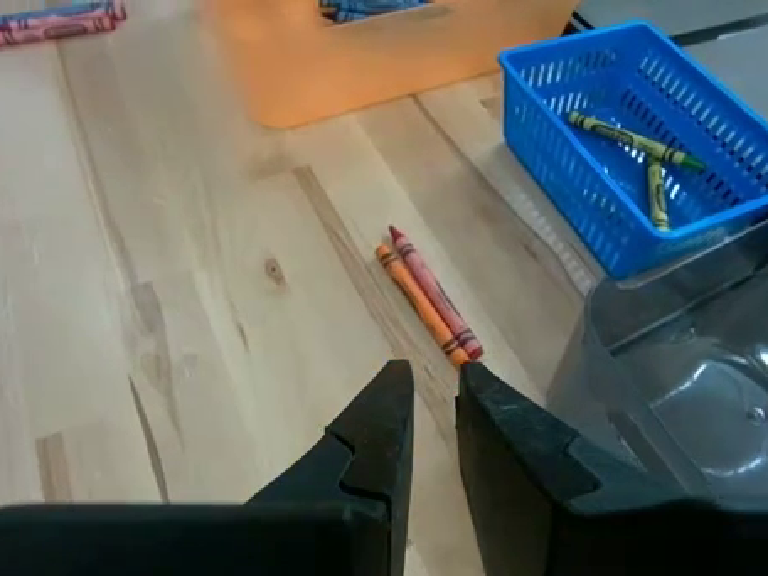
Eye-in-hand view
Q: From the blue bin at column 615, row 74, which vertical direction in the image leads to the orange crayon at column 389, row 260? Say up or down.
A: down
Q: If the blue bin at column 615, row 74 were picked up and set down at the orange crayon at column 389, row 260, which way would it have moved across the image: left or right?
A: left
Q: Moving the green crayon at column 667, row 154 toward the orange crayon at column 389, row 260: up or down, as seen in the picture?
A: down
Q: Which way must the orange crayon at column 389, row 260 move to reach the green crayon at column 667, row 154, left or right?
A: right
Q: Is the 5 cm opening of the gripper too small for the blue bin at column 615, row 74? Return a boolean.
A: True
